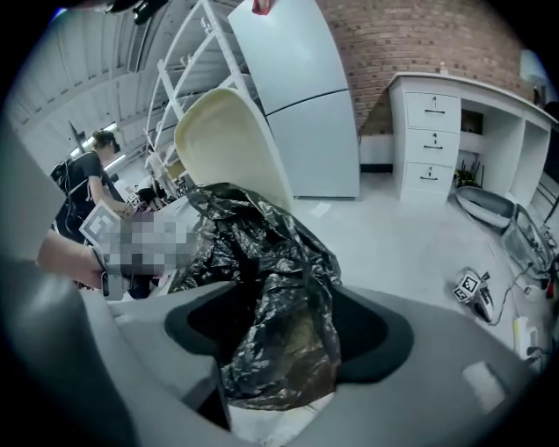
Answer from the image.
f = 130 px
depth from camera for the fridge near (297, 96)
No need to be exact.
Answer:
The distance from the camera to the fridge near (297, 96) is 22 inches.
So how far away from us is the point at (376, 224) in this picture? No need to be exact.
Answer:
Along the camera's viewing axis, the point at (376, 224) is 26 inches out.
The fridge near (297, 96) from the point at (185, 188), distance? No need to be exact.
Answer:
A straight line from the fridge near (297, 96) to the point at (185, 188) would be 89 inches long.
